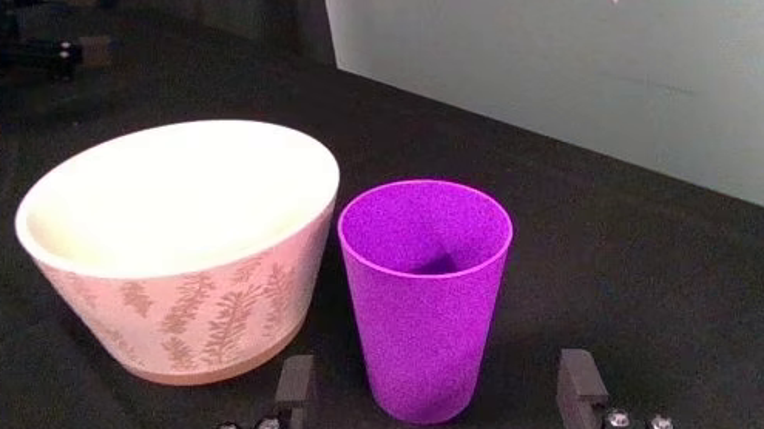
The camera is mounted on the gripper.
Taking its longest dimension, the smooth purple plastic cup measures about 10.0 cm.
The z-distance from the camera to the smooth purple plastic cup is 20.5 cm.
The width across the smooth purple plastic cup works out to 5.6 cm.
